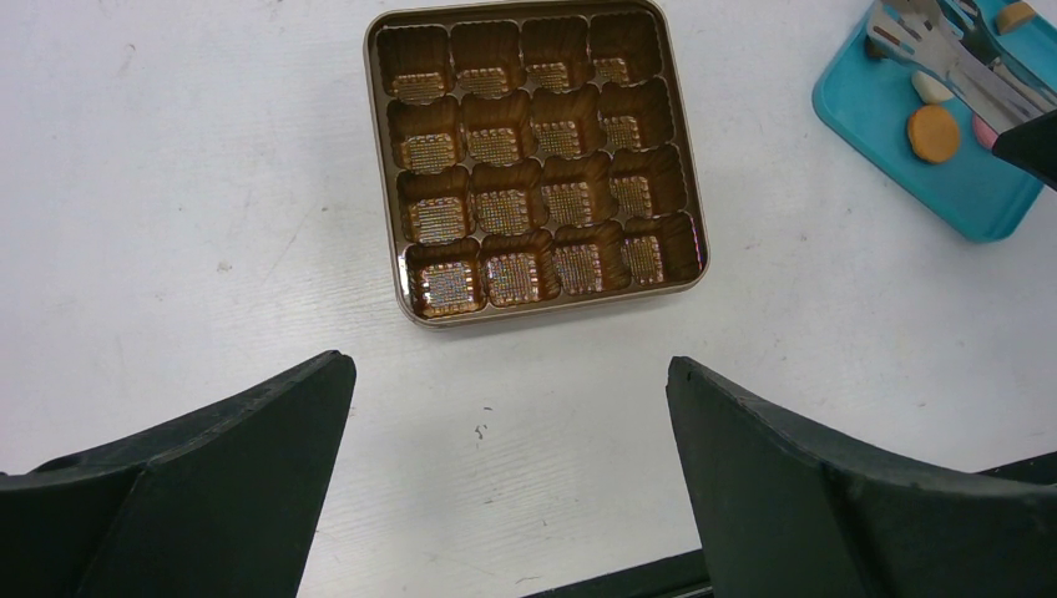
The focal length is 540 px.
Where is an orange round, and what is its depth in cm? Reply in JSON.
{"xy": [934, 133], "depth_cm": 39.9}
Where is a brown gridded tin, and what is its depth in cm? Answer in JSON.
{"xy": [545, 202], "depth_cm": 35.8}
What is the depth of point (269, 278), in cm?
33.9
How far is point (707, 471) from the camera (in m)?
0.12
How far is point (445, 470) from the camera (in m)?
0.34
